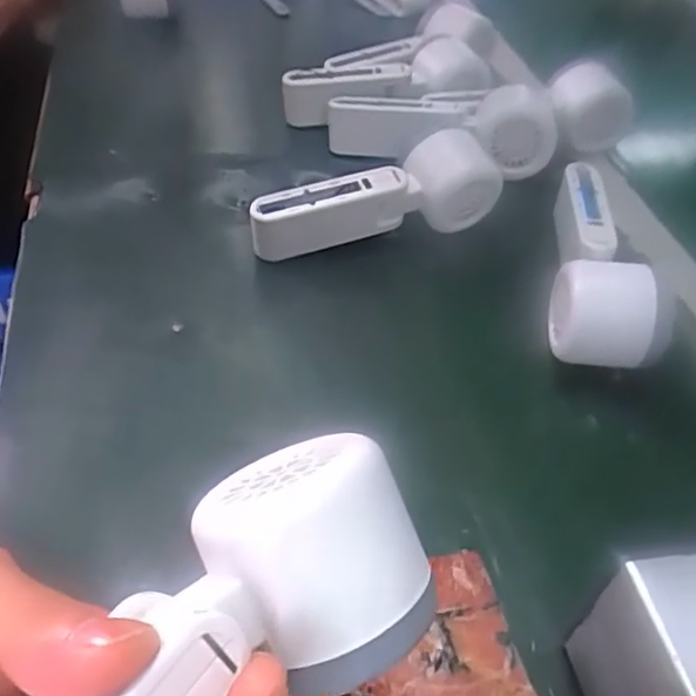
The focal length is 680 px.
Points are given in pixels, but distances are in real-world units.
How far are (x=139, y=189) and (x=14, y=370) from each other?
6.40 inches

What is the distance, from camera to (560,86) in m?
0.507

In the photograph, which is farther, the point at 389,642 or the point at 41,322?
the point at 41,322

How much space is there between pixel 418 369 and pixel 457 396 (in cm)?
2.8

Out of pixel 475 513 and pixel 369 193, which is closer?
pixel 475 513

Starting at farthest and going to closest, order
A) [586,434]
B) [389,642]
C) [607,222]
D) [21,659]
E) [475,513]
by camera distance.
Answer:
[607,222], [586,434], [475,513], [389,642], [21,659]

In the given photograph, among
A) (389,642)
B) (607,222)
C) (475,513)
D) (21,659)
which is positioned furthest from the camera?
(607,222)

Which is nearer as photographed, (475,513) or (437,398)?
(475,513)

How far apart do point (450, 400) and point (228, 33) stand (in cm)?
64.1

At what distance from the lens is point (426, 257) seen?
17.47 inches

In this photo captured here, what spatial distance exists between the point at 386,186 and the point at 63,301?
0.204 meters

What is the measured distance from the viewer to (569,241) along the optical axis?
0.396m

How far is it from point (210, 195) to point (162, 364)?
0.141 m

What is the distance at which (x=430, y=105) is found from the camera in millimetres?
485

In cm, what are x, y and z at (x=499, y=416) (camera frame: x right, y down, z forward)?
(8.4, 3.8, 37.7)

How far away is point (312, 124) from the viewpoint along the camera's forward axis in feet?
1.788

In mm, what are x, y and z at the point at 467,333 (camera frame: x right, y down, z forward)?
(71, -8, 404)

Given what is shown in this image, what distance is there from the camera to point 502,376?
1.262 ft

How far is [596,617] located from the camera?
0.825 ft

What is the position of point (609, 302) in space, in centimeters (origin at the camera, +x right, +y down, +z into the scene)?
(14.2, -2.5, 37.0)

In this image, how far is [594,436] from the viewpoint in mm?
363

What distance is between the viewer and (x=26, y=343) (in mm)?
372
